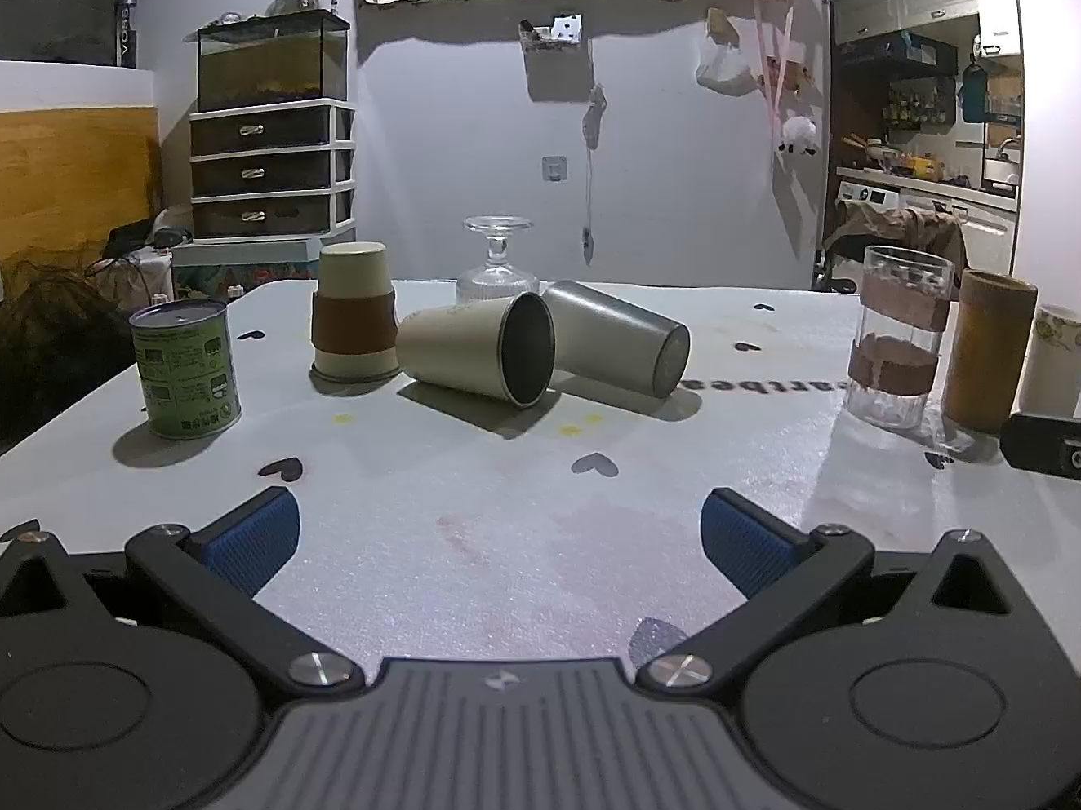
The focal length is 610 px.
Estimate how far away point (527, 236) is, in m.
1.374
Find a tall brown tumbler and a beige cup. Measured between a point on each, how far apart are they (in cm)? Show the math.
Tall brown tumbler: at (998, 305), depth: about 34.8 cm
Beige cup: at (494, 349), depth: about 40.4 cm
Difference in the image plane: about 38.4 cm
Depth difference = 40.4 - 34.8 = 5.6 cm
Straight-line distance = sqrt(difference in the image plane^2 + depth difference^2) = sqrt(38.4^2 + 5.6^2) = 38.8 cm
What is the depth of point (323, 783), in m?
0.044
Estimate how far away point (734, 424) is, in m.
0.408
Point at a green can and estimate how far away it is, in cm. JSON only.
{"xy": [181, 342], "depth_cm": 36.2}
